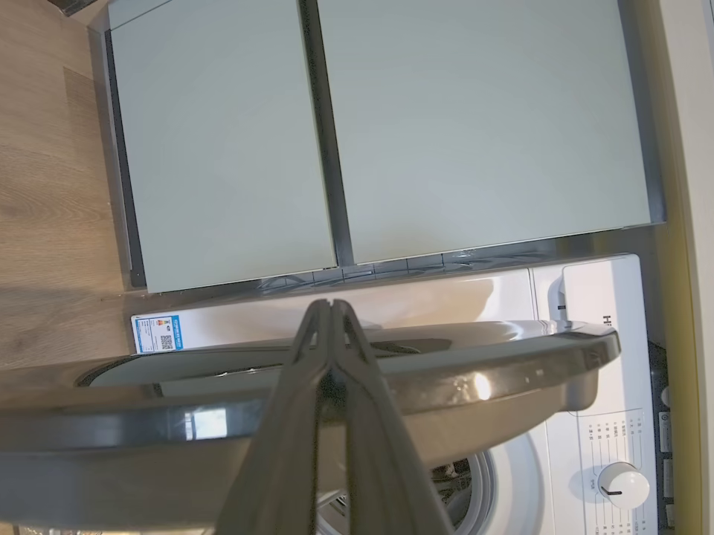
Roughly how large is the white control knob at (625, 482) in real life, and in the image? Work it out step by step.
Physical size ~ 4.7 cm
Edge pixels: (609, 500), (638, 470)
Size in pixels = sqrt((638 - 609)**2 + (500 - 470)**2) = 42 px
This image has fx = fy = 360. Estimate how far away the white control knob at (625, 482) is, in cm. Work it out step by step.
Distance = focal length * physical size / size in pixels = 360 * 4.7 / 42 = 40.3 cm
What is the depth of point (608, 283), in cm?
41.7
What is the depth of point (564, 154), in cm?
41.7
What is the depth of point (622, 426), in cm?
41.4
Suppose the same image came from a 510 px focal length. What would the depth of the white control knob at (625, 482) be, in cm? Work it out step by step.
Distance = focal length * physical size / size in pixels = 510 * 4.7 / 42 = 57.1 cm
